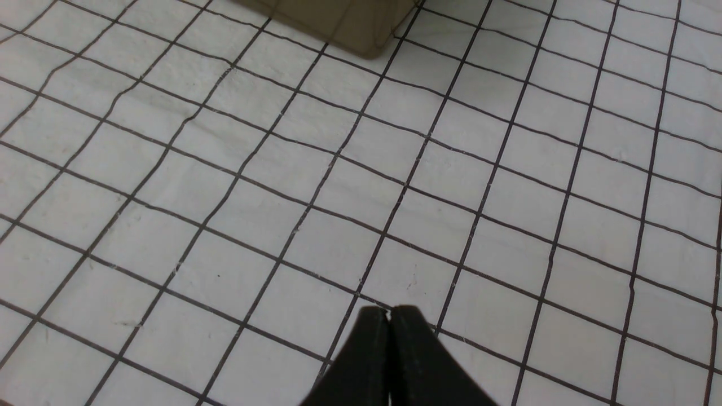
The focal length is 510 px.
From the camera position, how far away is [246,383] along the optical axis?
256mm

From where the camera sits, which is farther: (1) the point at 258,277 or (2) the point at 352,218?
(2) the point at 352,218

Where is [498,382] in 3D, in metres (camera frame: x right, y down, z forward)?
(0.066, 0.089, 0.268)

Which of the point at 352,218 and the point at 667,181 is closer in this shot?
the point at 352,218

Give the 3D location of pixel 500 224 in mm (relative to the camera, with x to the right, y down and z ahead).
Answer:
(79, 7, 314)

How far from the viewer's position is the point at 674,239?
31.9 centimetres

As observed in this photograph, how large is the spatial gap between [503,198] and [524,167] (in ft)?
0.10

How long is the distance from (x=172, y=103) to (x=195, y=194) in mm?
73

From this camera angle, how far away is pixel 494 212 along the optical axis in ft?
1.04

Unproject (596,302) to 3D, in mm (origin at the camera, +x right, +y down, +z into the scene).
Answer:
(128, 52, 294)

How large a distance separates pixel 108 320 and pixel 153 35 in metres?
0.21

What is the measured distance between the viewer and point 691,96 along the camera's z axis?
1.251 feet

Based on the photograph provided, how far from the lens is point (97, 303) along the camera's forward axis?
268mm

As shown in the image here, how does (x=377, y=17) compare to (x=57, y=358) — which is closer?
(x=57, y=358)

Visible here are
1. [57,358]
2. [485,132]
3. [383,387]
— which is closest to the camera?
[383,387]

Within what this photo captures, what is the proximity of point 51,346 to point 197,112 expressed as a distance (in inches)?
6.31

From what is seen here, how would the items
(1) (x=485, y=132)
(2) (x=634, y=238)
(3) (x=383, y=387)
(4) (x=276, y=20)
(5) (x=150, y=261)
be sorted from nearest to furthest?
(3) (x=383, y=387) < (5) (x=150, y=261) < (2) (x=634, y=238) < (1) (x=485, y=132) < (4) (x=276, y=20)

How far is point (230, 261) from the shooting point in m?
0.29

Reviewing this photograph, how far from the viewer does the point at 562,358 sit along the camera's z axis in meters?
0.28

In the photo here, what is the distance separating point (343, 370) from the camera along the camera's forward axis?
8.6cm

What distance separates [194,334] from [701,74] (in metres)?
0.41

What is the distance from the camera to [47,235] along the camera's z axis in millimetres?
284

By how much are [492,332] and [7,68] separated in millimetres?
351
